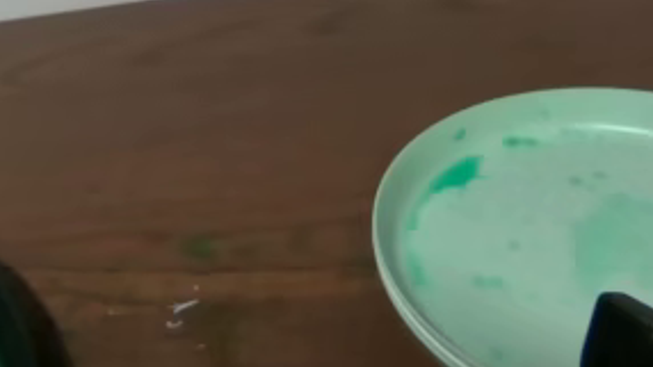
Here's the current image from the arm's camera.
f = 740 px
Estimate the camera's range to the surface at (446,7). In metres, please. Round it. I'd estimate 0.54 m.
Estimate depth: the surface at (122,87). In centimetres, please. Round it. 49 cm, roughly.
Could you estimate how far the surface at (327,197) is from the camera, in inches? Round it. Its depth is about 15 in.
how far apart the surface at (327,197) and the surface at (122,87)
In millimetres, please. They're about 190 mm apart.
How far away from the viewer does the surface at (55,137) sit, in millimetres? It's about 453 mm away.
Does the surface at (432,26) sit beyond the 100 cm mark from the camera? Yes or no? No.
